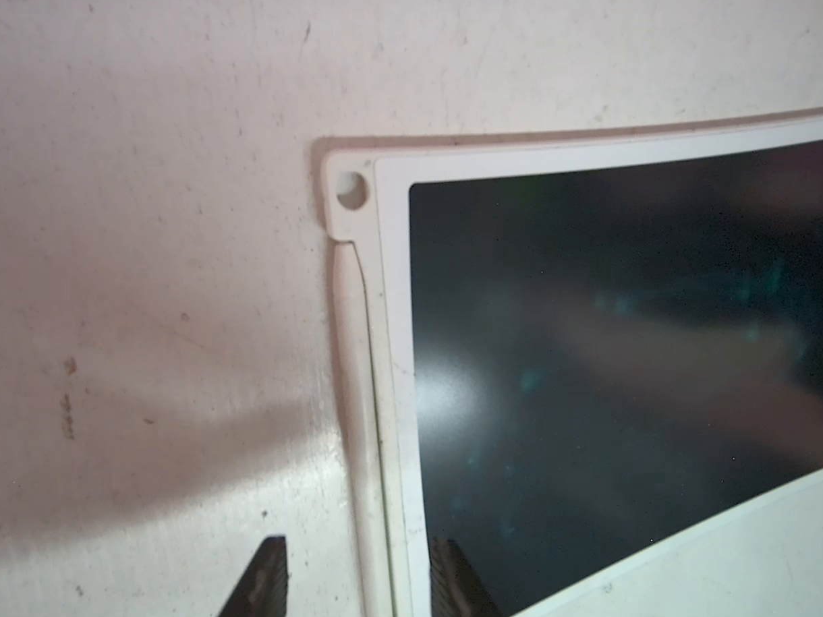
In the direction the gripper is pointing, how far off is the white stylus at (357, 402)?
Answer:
1.5 in.
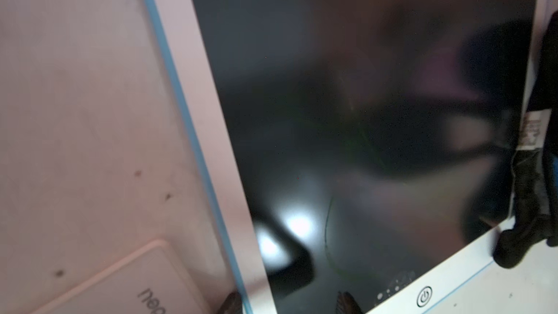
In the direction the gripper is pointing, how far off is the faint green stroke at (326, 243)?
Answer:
0.7 in.
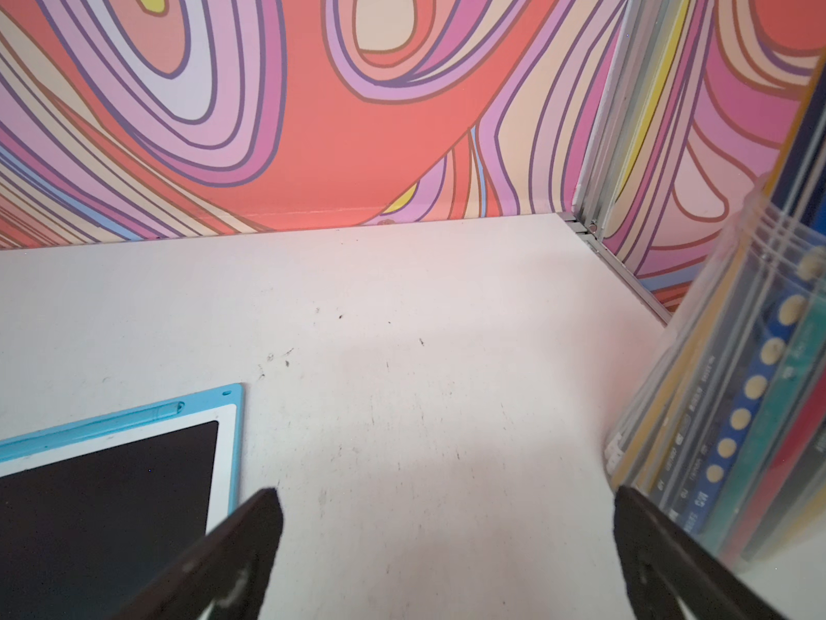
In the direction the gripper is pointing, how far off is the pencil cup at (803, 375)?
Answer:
1.1 in.
